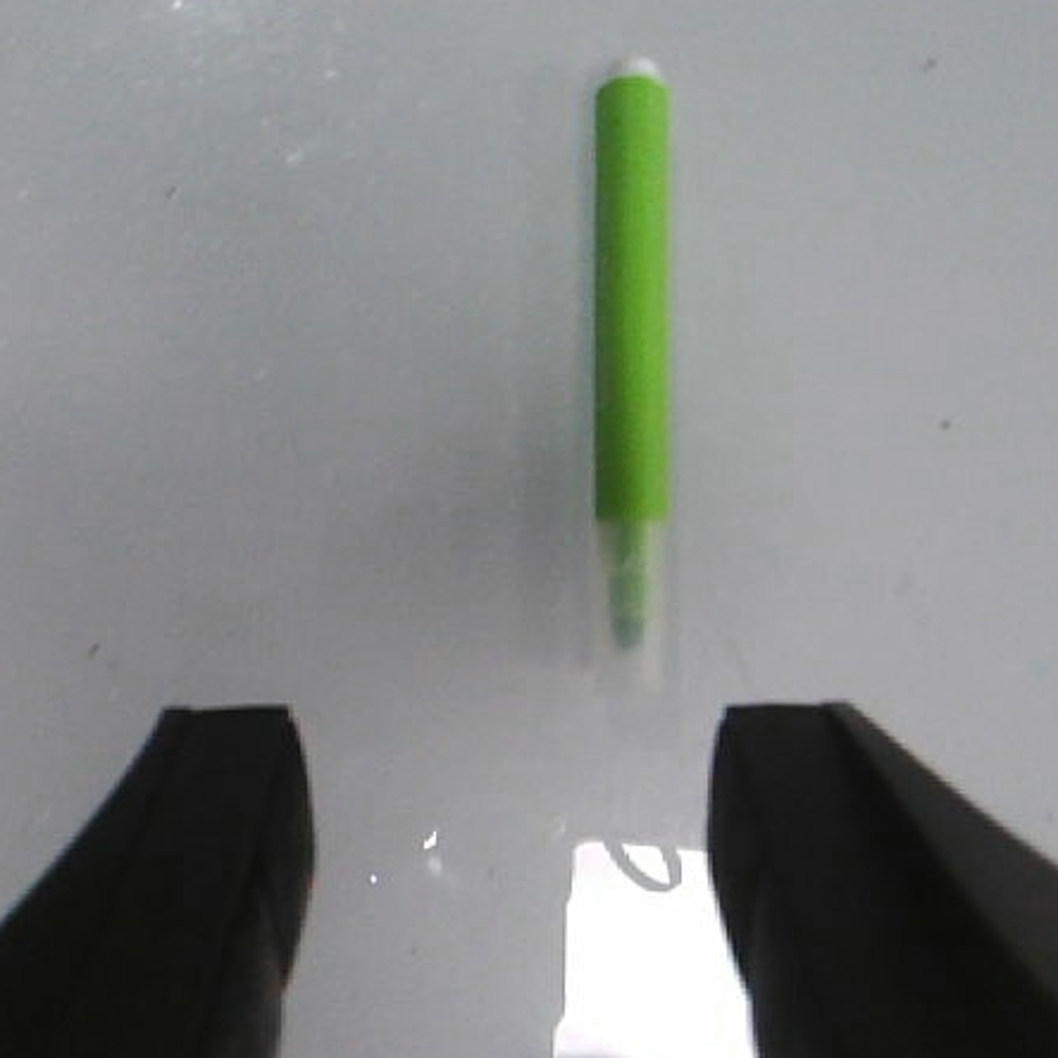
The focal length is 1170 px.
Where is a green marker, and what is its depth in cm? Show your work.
Location: (632, 332)
Edge pixels: (632, 63), (632, 649)
Size in pixels = 649 - 63 = 586 px
Actual size ~ 13.1 cm
Distance = focal length * actual size / size in pixels = 1170 * 13.1 / 586 = 26.2 cm
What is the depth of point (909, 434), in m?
0.258
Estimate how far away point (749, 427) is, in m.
0.258
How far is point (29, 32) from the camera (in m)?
0.268
